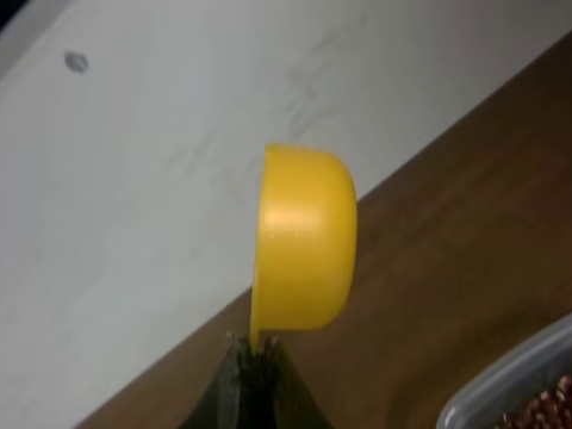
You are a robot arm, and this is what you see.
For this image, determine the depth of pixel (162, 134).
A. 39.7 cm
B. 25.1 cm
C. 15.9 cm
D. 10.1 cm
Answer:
A
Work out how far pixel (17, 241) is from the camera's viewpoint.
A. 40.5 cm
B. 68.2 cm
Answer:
A
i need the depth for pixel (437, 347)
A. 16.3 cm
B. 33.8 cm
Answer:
B
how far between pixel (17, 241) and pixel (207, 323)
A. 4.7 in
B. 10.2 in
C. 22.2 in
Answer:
B
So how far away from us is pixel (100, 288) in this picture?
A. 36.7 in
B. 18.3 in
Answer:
B
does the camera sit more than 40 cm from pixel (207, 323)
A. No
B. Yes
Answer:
B
